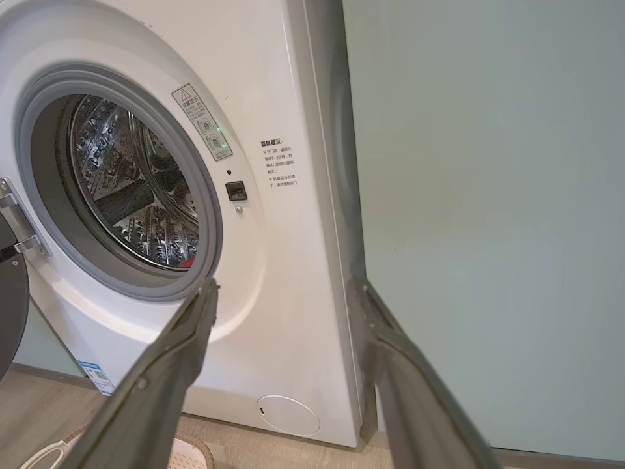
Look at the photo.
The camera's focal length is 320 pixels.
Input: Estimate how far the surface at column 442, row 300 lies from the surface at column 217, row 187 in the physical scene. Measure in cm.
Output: around 28.1 centimeters
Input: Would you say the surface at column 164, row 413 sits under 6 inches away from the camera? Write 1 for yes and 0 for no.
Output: 1
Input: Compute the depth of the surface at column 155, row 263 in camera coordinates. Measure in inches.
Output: around 22.1 inches
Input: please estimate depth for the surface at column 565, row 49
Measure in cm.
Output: around 23.6 centimeters
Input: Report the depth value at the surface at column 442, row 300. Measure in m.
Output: around 0.359 meters
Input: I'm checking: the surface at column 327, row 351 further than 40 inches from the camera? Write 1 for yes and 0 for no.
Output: 0
